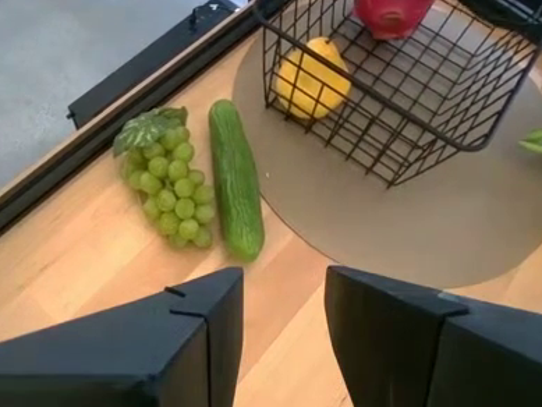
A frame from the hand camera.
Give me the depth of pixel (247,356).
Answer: ~38.2 centimetres
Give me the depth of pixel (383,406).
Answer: ~8.2 centimetres
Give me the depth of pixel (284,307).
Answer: ~40.8 centimetres
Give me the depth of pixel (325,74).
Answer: ~44.1 centimetres
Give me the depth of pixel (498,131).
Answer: ~53.4 centimetres
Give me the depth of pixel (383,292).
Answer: ~8.3 centimetres
